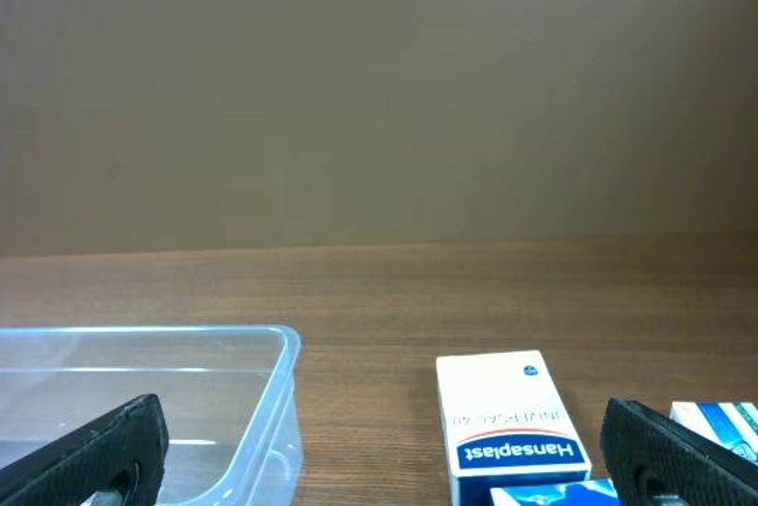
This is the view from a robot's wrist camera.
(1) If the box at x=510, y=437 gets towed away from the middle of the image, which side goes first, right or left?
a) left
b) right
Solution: b
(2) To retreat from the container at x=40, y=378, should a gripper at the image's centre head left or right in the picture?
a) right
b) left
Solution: a
